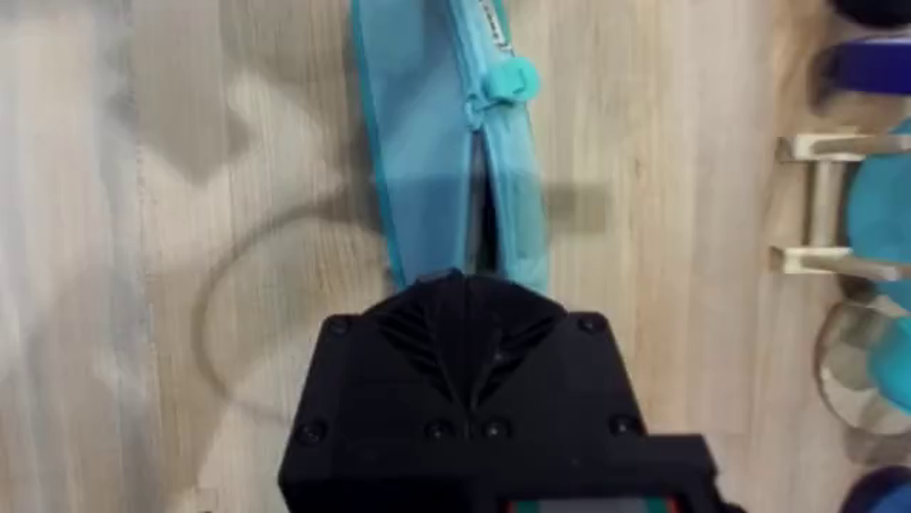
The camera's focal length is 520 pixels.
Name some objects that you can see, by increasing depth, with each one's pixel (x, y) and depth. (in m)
dark blue object: [883, 64], 0.260 m
teal plate: [878, 203], 0.300 m

